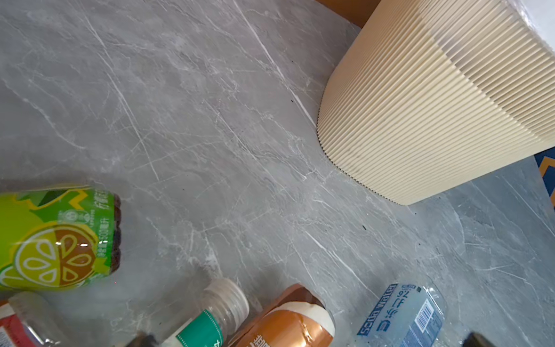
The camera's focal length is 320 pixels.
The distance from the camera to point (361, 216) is 0.410 m.
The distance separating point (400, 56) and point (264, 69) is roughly 0.202 m.
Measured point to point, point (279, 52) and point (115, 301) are 0.360 m apart.
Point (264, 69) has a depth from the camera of 0.445 m.
